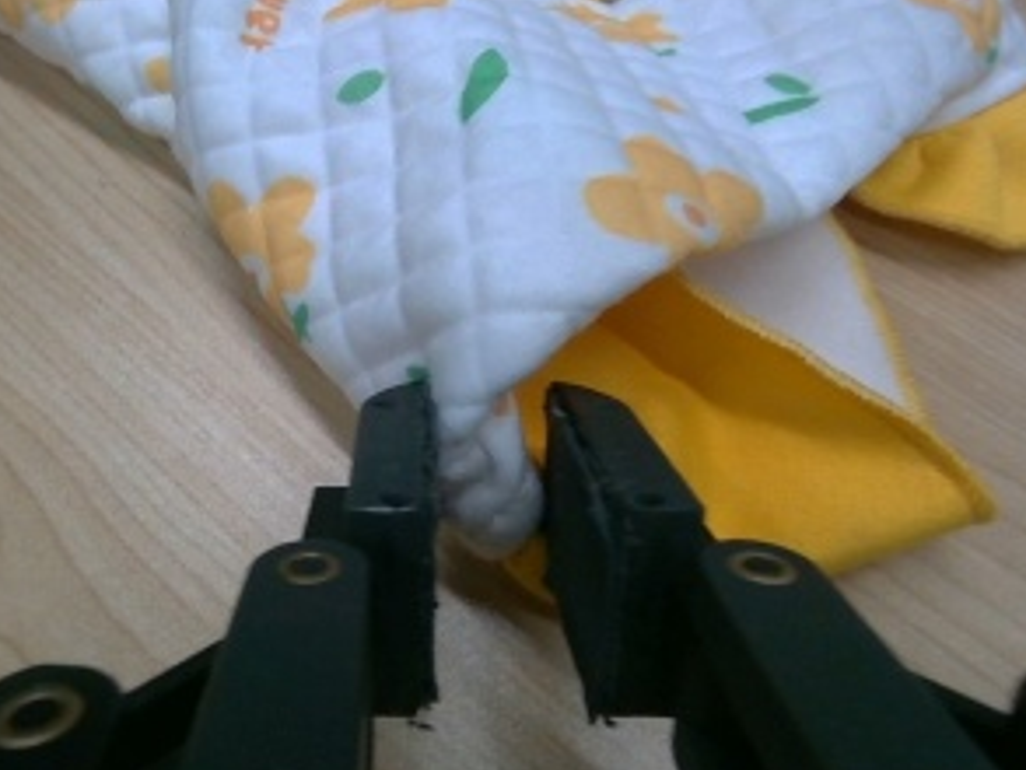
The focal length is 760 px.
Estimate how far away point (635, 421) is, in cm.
9.0
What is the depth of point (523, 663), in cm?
10.9
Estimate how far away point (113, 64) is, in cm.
14.9
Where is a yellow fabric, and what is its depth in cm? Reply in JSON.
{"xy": [1020, 176], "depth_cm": 14.9}
